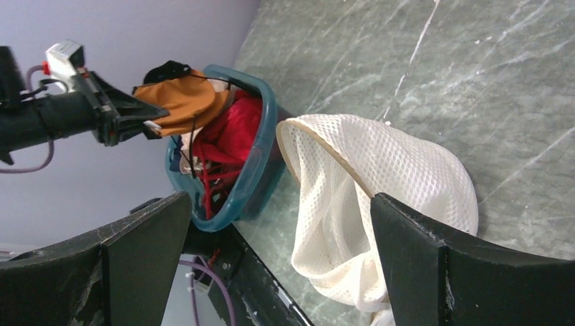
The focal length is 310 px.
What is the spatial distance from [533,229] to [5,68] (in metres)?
0.56

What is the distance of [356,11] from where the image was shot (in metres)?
0.47

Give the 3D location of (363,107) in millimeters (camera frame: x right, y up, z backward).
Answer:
(99, 72, -404)

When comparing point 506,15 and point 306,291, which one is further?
point 306,291

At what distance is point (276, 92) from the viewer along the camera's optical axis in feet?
1.90

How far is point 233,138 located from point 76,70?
0.23m

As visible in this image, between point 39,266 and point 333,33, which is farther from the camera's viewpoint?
point 333,33

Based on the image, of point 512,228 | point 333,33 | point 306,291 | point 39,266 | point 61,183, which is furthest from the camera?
point 61,183

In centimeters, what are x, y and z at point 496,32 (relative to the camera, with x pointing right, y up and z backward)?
(20.7, 12.9, -29.9)

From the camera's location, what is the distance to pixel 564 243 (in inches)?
8.67

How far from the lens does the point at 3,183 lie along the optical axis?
2.081 ft

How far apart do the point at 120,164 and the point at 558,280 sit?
2.679ft

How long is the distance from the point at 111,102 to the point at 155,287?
41.2 centimetres

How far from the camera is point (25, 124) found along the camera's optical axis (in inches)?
14.94

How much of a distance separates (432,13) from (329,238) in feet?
0.95

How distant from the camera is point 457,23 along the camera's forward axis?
0.33 m

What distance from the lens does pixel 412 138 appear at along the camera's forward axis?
11.10 inches

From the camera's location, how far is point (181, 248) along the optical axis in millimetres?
139

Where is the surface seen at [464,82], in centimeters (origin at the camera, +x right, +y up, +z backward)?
(18.0, 8.2, -31.0)

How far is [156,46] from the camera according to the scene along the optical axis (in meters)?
0.69

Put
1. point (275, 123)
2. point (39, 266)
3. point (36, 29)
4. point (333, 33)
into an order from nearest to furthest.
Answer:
point (39, 266) → point (275, 123) → point (333, 33) → point (36, 29)

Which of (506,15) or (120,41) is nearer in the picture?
(506,15)

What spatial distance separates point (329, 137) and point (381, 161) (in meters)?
0.05
